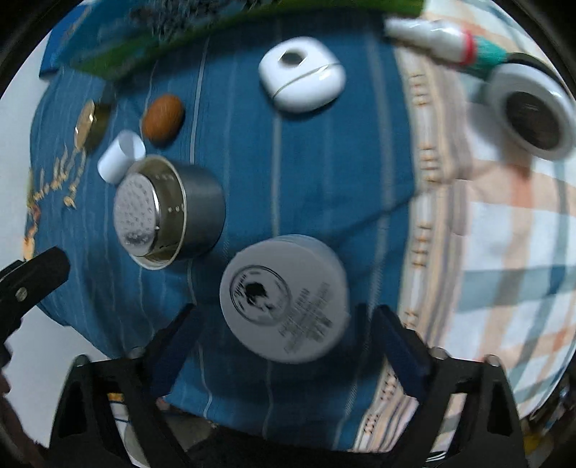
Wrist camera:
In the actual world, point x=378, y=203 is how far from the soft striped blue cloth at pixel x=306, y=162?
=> 6 cm.
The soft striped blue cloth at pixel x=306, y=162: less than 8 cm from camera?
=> No.
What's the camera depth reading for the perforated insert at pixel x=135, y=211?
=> 11 cm.
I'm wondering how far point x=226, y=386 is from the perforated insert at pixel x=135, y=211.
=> 20 cm.
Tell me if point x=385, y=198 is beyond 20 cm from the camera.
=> No.
